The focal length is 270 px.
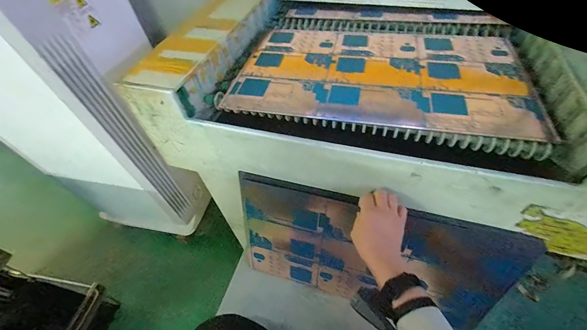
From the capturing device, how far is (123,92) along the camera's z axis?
1.873 ft

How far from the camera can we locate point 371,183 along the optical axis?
53.7cm

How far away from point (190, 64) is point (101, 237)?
1.537m

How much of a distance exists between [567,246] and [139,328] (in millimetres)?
1892

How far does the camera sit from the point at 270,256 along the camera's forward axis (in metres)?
0.785

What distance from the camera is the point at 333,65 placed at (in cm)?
65.4

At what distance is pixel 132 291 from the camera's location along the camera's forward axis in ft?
5.163

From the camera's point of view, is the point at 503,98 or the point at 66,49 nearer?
the point at 503,98

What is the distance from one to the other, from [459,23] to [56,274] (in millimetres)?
2192

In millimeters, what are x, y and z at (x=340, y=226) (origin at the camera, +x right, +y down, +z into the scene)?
(111, 143, 625)

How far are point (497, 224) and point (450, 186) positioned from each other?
14.2cm

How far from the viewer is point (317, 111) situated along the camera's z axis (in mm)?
546

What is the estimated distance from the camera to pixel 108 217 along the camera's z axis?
1.590 m

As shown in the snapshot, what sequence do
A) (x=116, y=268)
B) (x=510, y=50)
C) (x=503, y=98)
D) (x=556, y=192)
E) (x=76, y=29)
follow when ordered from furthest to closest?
1. (x=116, y=268)
2. (x=76, y=29)
3. (x=510, y=50)
4. (x=503, y=98)
5. (x=556, y=192)

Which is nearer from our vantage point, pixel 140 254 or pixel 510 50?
pixel 510 50

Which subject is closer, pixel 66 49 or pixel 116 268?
pixel 66 49

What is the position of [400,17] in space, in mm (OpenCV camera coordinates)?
(320, -441, 799)

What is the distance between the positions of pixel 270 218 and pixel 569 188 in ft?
1.877

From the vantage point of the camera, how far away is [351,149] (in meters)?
0.491

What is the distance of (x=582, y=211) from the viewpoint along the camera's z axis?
1.426ft

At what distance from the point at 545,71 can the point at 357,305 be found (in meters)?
0.614

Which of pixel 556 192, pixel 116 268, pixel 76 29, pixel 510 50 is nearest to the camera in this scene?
pixel 556 192

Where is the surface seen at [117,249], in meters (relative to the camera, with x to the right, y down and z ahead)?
(-1.068, 0.510, 1.619)
